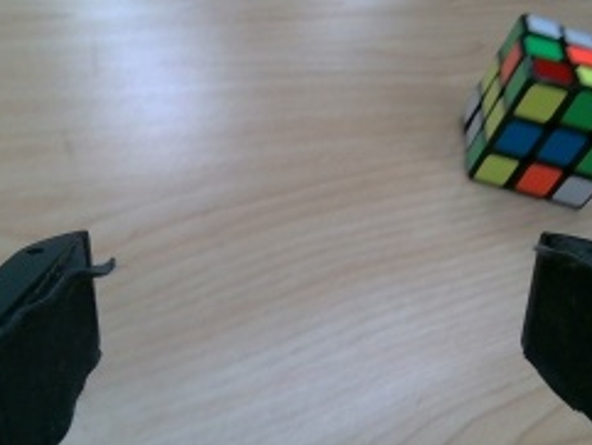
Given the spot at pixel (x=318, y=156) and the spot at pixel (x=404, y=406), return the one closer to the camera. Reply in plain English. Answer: The spot at pixel (x=404, y=406) is the nearer one.
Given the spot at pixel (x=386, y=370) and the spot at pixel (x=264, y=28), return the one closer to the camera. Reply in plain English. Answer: The spot at pixel (x=386, y=370) is the nearer one.
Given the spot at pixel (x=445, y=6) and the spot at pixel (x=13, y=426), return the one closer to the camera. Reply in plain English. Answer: The spot at pixel (x=13, y=426) is the nearer one.
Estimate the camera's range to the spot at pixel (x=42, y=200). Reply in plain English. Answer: Depth: 0.196 m.
